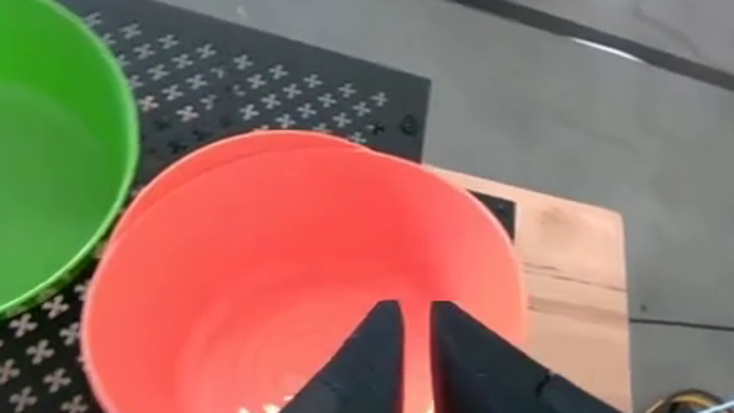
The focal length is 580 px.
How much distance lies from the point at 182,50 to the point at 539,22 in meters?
1.72

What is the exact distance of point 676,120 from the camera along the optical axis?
1.78 metres

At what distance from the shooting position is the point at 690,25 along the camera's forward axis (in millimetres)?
1974

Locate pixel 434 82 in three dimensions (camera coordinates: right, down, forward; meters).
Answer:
(0.183, -0.332, 1.578)

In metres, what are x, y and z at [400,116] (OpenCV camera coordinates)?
(0.016, -0.041, 0.270)

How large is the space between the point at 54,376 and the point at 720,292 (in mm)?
1775

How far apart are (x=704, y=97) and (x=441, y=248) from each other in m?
2.03

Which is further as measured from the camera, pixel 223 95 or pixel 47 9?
pixel 223 95

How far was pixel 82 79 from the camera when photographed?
0.20 metres

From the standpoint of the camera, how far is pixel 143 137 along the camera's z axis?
0.774ft

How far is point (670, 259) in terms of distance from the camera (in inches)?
62.08

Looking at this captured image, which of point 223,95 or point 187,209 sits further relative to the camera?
point 223,95

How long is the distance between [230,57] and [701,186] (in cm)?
179.7

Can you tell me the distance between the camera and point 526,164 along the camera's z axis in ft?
5.12

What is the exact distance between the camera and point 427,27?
1648 mm

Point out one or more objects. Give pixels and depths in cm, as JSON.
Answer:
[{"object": "red rack bowl", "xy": [297, 301], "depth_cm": 18.4}]

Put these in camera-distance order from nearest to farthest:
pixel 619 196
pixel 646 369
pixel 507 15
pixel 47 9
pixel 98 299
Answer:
pixel 98 299
pixel 47 9
pixel 646 369
pixel 619 196
pixel 507 15

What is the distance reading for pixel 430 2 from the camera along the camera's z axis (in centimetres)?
168.8
